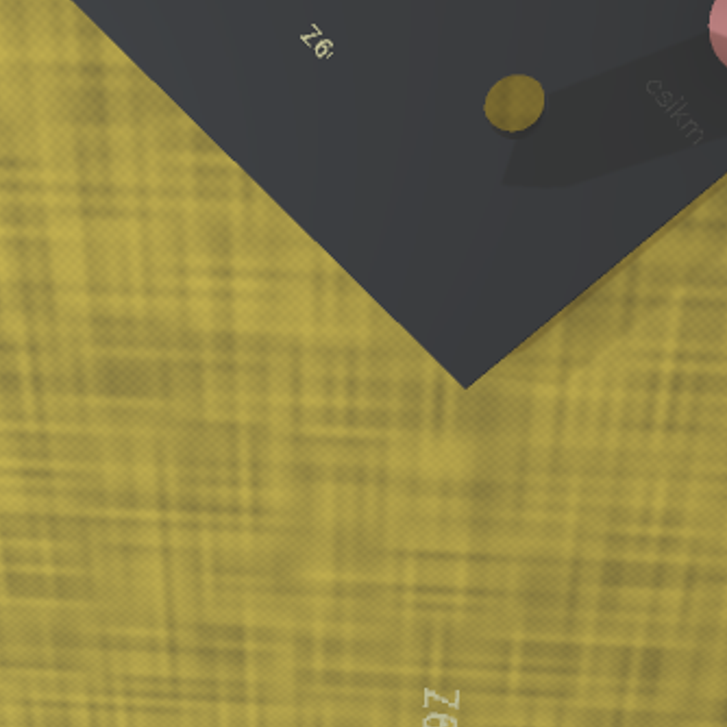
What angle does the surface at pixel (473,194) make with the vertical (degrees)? 90
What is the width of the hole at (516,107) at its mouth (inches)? 0.4
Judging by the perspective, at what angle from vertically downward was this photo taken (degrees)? 24
